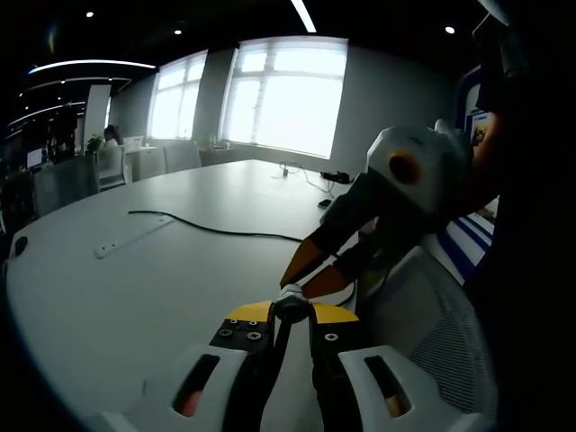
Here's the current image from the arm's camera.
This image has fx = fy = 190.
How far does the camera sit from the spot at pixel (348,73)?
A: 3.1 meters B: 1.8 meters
B
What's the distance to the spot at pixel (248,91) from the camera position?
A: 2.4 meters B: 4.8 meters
A
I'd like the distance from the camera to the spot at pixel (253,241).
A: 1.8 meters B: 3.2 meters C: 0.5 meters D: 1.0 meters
C
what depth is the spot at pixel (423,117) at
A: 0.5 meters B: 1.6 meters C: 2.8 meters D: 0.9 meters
B
